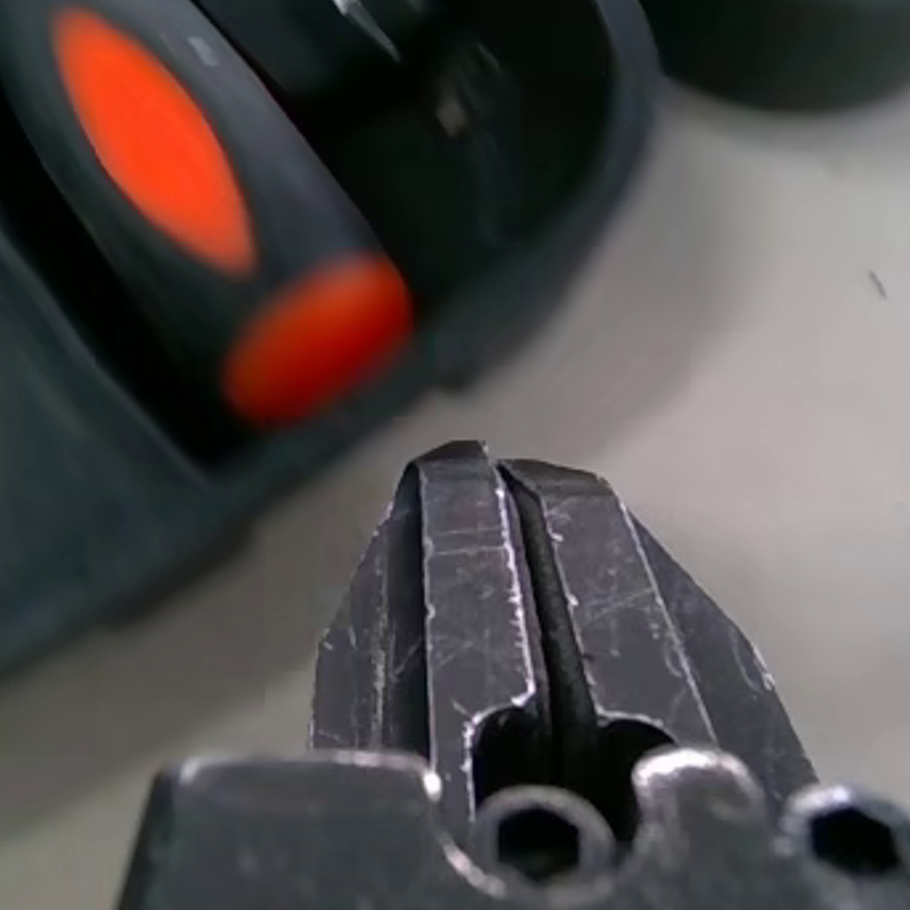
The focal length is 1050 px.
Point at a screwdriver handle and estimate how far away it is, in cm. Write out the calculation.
Location: (200, 197)
Edge pixels: (35, 149), (217, 30)
Apparent size = √((217 − 35)² + (149 − 30)²) = 217 px
True size ≈ 2.3 cm
Distance from the camera = focal length × true size / apparent size = 1050 × 2.3 / 217 = 11.1 cm
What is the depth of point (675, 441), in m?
0.12
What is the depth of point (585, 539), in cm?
7.7
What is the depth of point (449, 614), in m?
0.07
